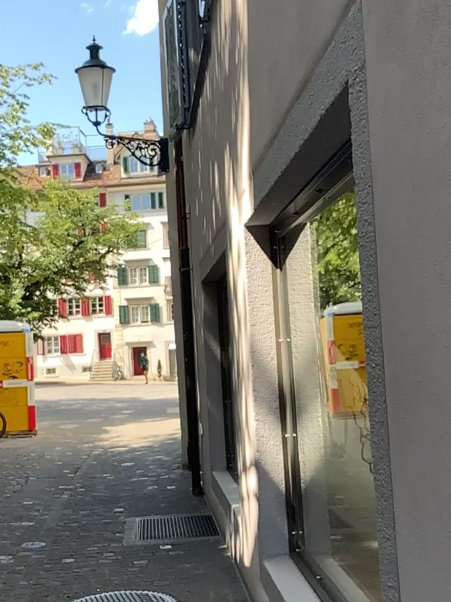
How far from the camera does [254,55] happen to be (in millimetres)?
4018

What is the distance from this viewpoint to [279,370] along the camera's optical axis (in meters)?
5.02

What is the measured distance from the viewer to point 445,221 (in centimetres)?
154

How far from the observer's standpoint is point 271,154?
3373 mm

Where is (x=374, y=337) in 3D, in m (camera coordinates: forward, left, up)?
(2.06, -0.34, -0.08)

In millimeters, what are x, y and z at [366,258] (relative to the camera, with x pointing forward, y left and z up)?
(2150, -336, 102)

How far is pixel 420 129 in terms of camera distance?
64.8 inches

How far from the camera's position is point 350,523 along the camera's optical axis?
3624 mm

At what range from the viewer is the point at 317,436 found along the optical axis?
14.4 ft

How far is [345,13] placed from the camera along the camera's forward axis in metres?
2.13

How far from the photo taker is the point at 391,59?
1798mm
